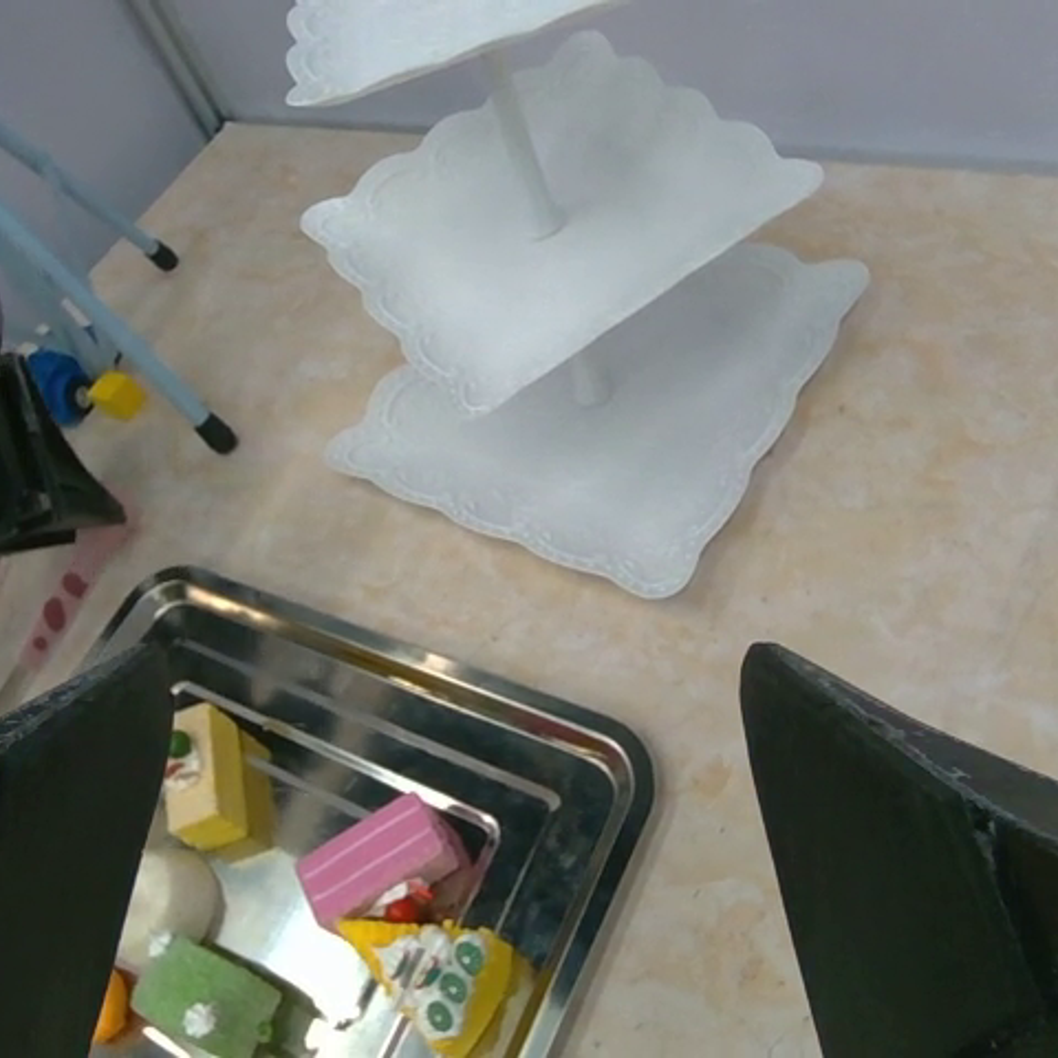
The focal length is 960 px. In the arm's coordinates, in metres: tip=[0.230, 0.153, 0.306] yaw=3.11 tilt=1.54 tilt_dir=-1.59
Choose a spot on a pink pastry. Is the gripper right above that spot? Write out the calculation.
Pink pastry: pixel (400, 849)
Going straight down, the gripper lands at: (690, 1036)
Offset right in the picture ~ -0.114 m
Offset up in the picture ~ 0.076 m
Picture right, in the arm's axes = (cos(yaw), sin(yaw)) = (cos(3.11), sin(3.11)) = (-1.000, 0.032)
Picture up, in the arm's axes = (-sin(yaw), cos(yaw)) = (-0.032, -1.000)
Move = offset right * picture right + offset up * picture up = -0.114 * (-1.000, 0.032) + 0.076 * (-0.032, -1.000) = (0.112, -0.080) m
New position = tip + move = (0.230, 0.153) + (0.112, -0.080) = (0.342, 0.073) m
Distance to move = sqrt(0.112**2 + (-0.080)**2) = 0.138 m
Lined up (within 0.02 m)? 0.138 >= 0.02, so no
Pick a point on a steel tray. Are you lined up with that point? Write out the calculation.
Steel tray: pixel (380, 721)
Going straight down, the gripper lands at: (690, 1036)
Offset right in the picture ~ -0.138 m
Offset up in the picture ~ 0.155 m
Picture right, in the arm's axes = (cos(yaw), sin(yaw)) = (cos(3.11), sin(3.11)) = (-1.000, 0.032)
Picture up, in the arm's axes = (-sin(yaw), cos(yaw)) = (-0.032, -1.000)
Move = offset right * picture right + offset up * picture up = -0.138 * (-1.000, 0.032) + 0.155 * (-0.032, -1.000) = (0.133, -0.159) m
New position = tip + move = (0.230, 0.153) + (0.133, -0.159) = (0.363, -0.006) m
Distance to move = sqrt(0.133**2 + (-0.159)**2) = 0.207 m
Lined up (within 0.02 m)? 0.207 >= 0.02, so no
